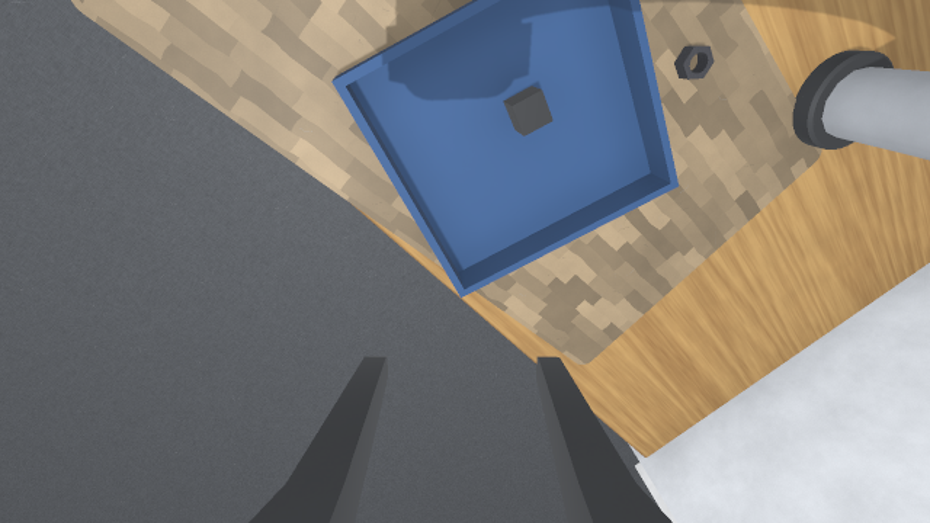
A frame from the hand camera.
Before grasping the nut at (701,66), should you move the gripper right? yes
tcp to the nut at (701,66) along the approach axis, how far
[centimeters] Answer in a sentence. Along the tool axis, the nut at (701,66) sits beyond the tool tip by 31.6 centimeters.
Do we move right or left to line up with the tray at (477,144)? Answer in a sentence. Horizontally, the tray at (477,144) is offset from the gripper to the right.
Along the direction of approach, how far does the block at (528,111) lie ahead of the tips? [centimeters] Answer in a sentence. Along the tool axis, the block at (528,111) sits beyond the tool tip by 26.6 centimeters.
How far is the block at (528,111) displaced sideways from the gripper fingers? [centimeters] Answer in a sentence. The left-right offset of the block at (528,111) with respect to the end effector is 5.3 centimeters right.
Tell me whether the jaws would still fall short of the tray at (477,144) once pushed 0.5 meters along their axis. no
